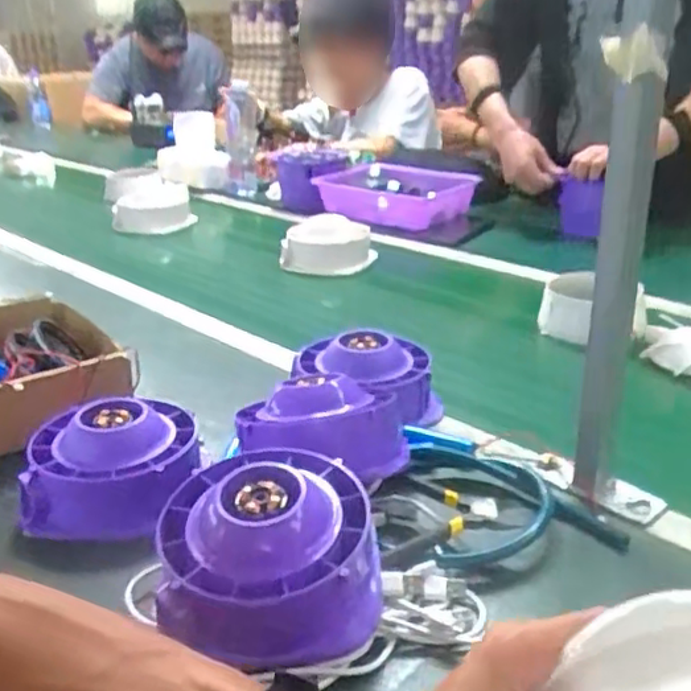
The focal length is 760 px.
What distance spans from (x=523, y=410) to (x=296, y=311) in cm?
39.3

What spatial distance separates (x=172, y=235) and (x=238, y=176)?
0.36 metres

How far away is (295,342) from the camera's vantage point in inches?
35.60

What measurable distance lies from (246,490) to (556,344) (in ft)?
1.85

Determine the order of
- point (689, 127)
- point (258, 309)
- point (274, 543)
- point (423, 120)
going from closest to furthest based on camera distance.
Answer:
1. point (274, 543)
2. point (258, 309)
3. point (689, 127)
4. point (423, 120)

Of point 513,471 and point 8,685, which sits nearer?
point 8,685

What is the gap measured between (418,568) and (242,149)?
1.57 meters

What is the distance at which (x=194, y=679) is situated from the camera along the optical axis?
328mm

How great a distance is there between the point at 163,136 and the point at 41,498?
2.06 m

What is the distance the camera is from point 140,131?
255.0 centimetres

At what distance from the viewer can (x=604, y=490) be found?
24.13 inches

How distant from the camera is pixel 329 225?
1.29 m

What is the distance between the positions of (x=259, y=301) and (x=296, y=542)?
0.70m

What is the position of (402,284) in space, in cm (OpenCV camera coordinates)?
(8.5, -9.1, 114.2)

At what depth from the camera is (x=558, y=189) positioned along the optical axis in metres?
1.38

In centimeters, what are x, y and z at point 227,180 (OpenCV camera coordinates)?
(-27.6, -38.8, 179.1)

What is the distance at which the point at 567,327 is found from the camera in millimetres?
934

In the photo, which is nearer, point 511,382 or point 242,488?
point 242,488

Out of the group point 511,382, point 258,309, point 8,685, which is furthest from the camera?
point 258,309

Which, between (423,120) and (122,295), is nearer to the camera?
(122,295)

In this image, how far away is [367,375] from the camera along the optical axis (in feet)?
2.39

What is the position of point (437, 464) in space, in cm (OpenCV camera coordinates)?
(7.7, 9.9, 63.6)

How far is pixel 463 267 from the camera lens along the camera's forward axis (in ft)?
3.91
